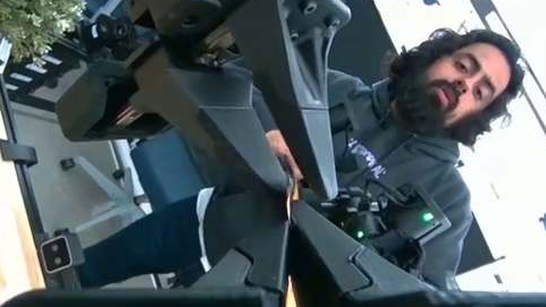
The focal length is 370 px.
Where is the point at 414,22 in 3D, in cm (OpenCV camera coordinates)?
(94.4, -87.9, 249.2)

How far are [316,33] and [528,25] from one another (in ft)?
8.79

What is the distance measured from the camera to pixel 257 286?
60 mm

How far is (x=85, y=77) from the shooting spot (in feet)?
0.56

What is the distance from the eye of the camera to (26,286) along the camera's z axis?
466 millimetres

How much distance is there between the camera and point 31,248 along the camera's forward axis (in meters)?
0.50

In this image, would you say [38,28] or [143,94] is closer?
[143,94]

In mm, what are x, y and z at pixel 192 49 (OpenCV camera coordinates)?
(-37, -47, 165)

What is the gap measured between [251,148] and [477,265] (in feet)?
8.24

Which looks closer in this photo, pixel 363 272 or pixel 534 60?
pixel 363 272

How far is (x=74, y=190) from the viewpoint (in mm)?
1780

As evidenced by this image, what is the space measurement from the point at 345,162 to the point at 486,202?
1981 mm

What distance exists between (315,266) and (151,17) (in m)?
0.13

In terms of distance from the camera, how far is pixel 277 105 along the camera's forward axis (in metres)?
0.14

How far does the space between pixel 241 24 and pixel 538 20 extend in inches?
107.64

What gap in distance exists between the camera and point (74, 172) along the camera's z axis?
1.84 meters

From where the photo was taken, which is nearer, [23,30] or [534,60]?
[23,30]

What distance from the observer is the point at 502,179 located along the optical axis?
226.7 centimetres

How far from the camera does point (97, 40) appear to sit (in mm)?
800

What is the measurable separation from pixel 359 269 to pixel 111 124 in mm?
158

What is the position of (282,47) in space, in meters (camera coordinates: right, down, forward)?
(0.003, -0.038, 0.131)

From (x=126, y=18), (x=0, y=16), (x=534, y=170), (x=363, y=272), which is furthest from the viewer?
(x=534, y=170)

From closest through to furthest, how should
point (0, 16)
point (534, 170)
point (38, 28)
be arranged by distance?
point (0, 16), point (38, 28), point (534, 170)
